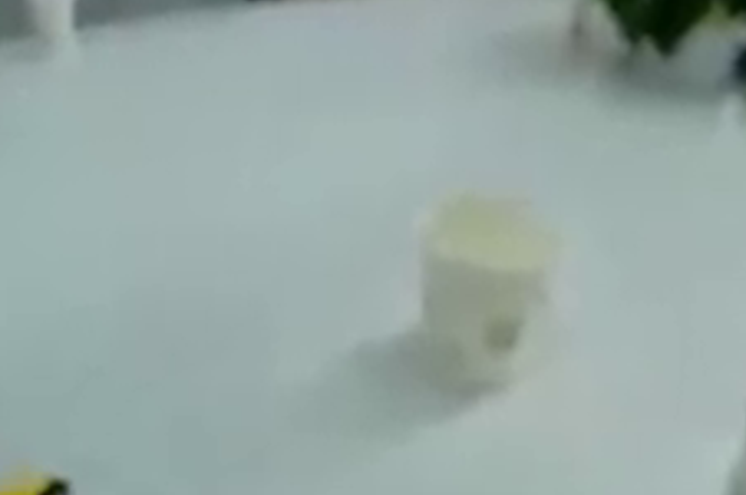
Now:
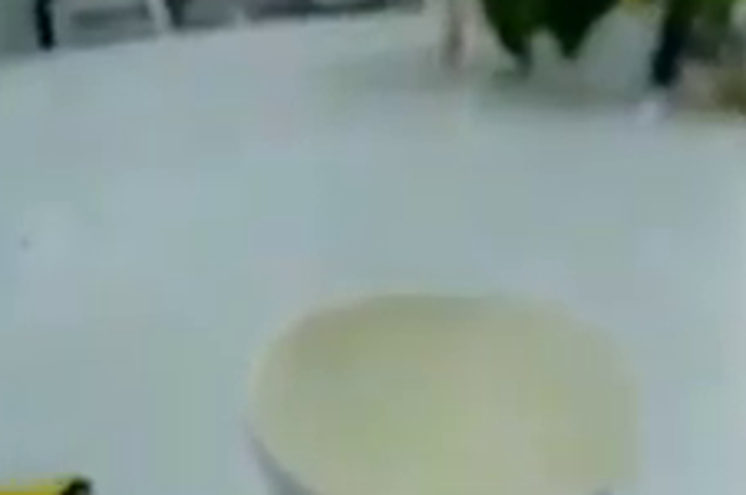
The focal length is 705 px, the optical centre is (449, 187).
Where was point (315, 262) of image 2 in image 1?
[451, 188]
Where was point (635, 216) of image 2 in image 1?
[670, 185]
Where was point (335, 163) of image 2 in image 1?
[473, 124]
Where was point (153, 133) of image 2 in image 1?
[345, 87]
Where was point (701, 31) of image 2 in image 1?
out of view
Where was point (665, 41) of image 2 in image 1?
out of view
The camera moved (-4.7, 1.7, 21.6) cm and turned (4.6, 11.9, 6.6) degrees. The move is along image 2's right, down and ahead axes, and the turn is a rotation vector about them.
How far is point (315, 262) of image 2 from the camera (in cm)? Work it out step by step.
In image 1: (451, 188)
Lens distortion: small
With the camera's turn undone = (451, 188) rotated by (-4.6, -11.9, -6.6) degrees = (306, 254)
Parallax in x = 306 - 315 = -9 px, too small to triangulate
Estimated depth ≈ 34.6 cm
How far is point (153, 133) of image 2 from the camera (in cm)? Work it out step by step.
In image 1: (345, 87)
Lens distortion: too large to triangulate
Estimated depth ≈ 52.9 cm
